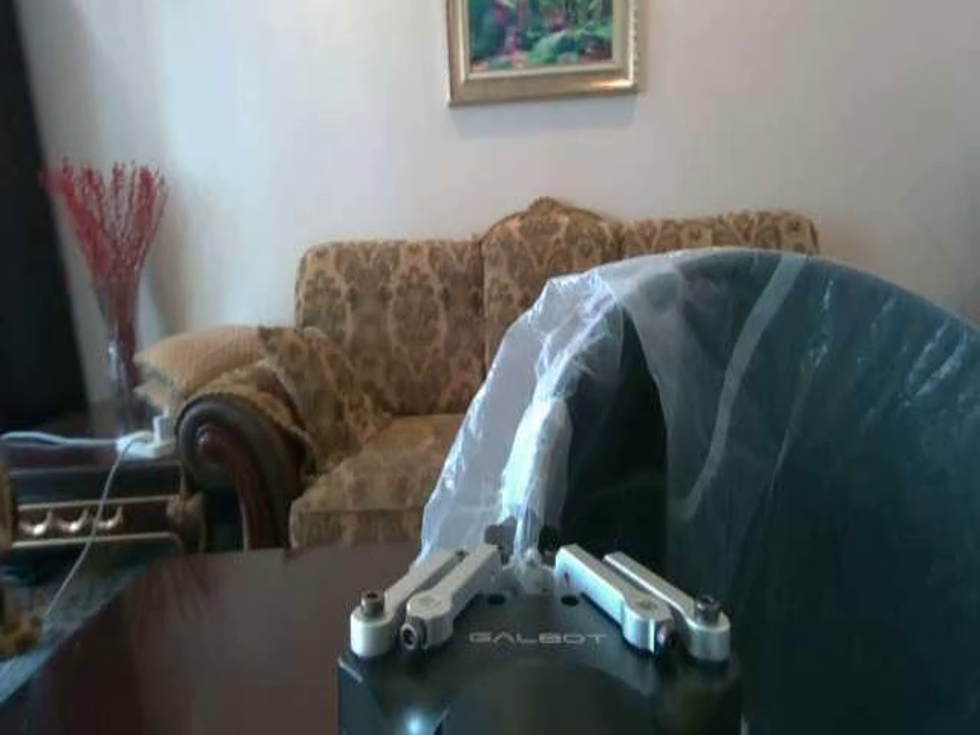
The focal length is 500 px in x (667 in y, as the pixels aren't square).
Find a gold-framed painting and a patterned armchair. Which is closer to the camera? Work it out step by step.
Gold-framed painting: pixel (515, 49), depth ≈ 210.3 cm
Patterned armchair: pixel (331, 432), depth ≈ 154.4 cm
Comparison: 154.4 < 210.3
Answer: patterned armchair
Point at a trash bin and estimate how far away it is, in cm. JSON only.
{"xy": [746, 420], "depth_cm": 25.3}
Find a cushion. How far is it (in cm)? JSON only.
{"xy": [369, 501], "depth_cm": 137.1}
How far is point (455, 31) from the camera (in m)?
2.08
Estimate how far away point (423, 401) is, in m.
1.93
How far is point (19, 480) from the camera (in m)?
1.49
